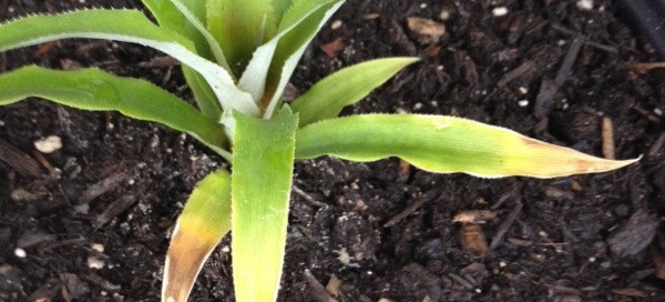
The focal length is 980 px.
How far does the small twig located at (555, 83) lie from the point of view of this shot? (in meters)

Looks like 0.573 m.

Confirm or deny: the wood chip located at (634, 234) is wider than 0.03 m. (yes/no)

No.

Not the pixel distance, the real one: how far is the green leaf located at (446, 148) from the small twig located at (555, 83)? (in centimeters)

Looks like 12.8 cm.

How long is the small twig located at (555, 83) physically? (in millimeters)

It comes to about 51 mm.

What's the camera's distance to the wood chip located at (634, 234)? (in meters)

Around 0.542 m.

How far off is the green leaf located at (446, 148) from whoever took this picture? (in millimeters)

Somewhere near 478 mm.

